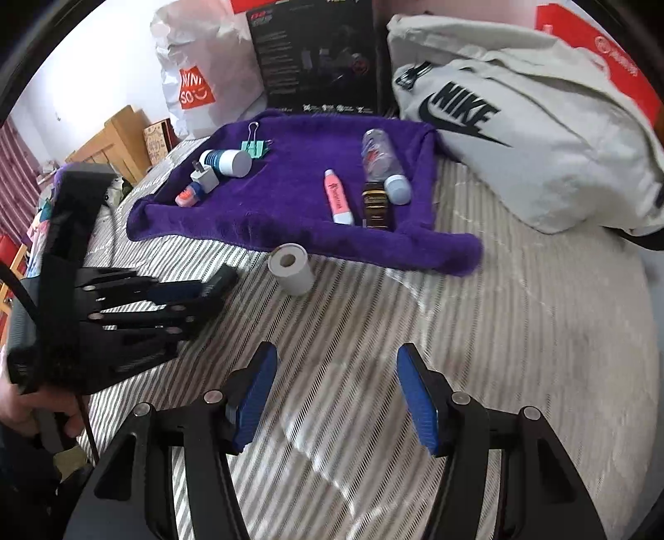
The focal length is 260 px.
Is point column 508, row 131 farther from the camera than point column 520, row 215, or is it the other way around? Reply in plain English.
Farther: point column 520, row 215
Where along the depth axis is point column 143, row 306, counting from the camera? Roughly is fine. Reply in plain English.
Point column 143, row 306 sits about 21 cm away.
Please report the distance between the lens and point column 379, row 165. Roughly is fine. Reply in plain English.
Close to 23 cm.
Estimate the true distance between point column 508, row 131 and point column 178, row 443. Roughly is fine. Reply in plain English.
Looks like 31 cm.
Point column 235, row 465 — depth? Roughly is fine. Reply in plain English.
It's roughly 13 cm from the lens.
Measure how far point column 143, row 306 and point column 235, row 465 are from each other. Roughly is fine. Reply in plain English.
Around 18 cm.
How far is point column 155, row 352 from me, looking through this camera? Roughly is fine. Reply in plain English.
Point column 155, row 352 sits about 11 cm away.
